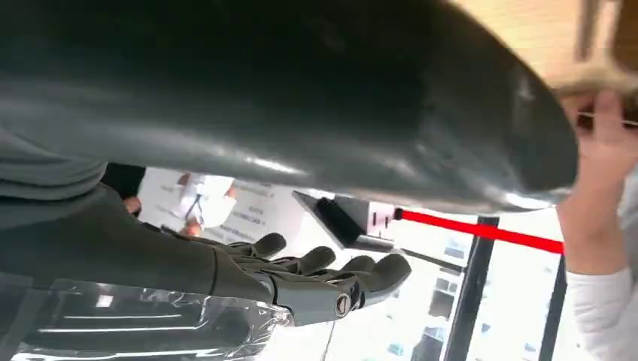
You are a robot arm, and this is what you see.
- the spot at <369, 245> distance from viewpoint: 111 centimetres
